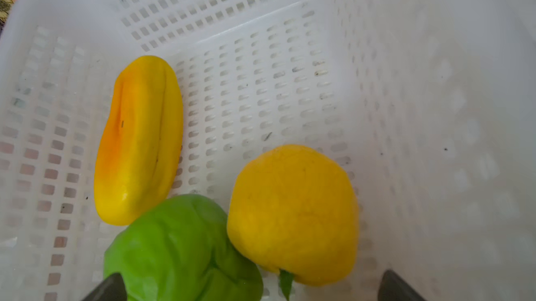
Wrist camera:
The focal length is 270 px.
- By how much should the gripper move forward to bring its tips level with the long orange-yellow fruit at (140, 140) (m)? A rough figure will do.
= 0.10
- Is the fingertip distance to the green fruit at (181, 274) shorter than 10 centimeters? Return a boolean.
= true
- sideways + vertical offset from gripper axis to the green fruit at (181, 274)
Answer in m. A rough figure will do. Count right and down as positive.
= (-0.03, 0.02)
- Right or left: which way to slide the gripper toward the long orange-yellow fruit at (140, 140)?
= left
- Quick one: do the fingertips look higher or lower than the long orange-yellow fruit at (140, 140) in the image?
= lower
